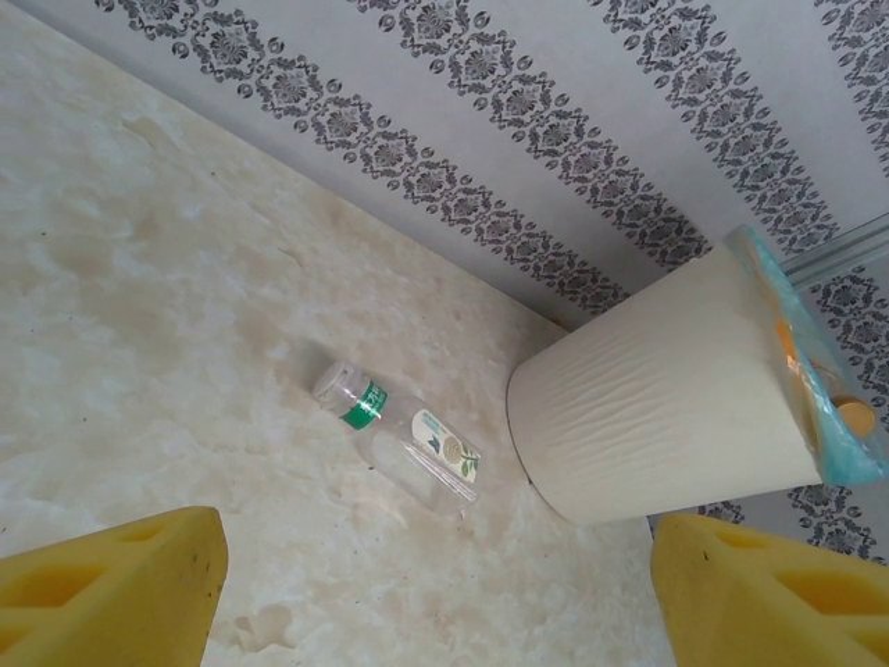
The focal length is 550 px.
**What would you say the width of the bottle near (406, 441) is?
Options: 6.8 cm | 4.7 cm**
6.8 cm

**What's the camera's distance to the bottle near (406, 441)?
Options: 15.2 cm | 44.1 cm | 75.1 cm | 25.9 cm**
44.1 cm

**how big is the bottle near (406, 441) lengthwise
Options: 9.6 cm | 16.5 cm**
16.5 cm

